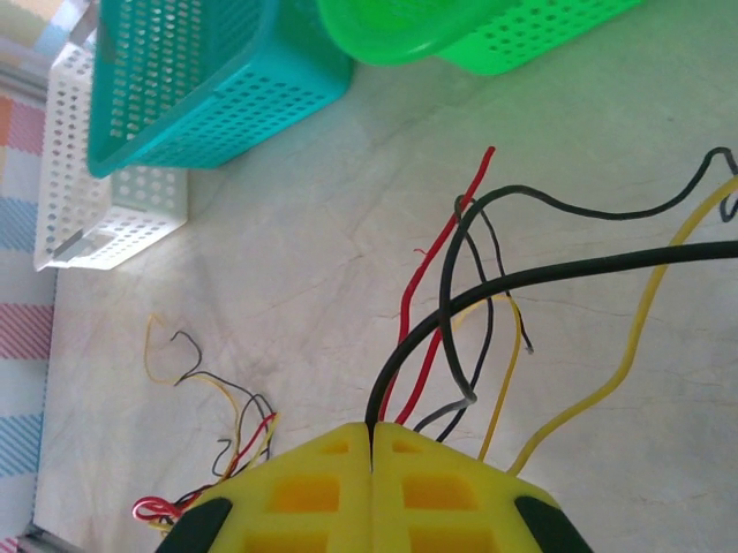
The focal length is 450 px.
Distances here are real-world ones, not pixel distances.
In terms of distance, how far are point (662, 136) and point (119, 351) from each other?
1.867 feet

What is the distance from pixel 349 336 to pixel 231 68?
186mm

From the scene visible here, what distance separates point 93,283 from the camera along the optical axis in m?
0.62

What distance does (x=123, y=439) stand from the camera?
508 mm

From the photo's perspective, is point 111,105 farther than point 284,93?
Yes

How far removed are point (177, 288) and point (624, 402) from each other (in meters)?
0.42

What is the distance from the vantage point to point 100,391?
562mm

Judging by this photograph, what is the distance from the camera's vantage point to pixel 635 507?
0.658 ft

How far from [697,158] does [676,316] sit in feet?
0.24

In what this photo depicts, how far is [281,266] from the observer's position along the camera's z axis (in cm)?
37.4

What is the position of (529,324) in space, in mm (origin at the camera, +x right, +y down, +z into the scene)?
(88, 25, 241)

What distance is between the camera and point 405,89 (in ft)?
1.03

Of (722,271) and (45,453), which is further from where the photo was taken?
(45,453)

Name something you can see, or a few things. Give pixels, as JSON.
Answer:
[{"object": "black cable", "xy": [520, 282]}]

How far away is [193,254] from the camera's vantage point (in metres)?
0.46

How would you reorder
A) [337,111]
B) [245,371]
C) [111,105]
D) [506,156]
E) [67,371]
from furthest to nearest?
[67,371] > [111,105] > [245,371] > [337,111] > [506,156]

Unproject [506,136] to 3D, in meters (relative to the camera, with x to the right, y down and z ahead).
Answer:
(0.083, -0.083, 0.263)

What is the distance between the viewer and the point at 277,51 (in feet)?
0.89
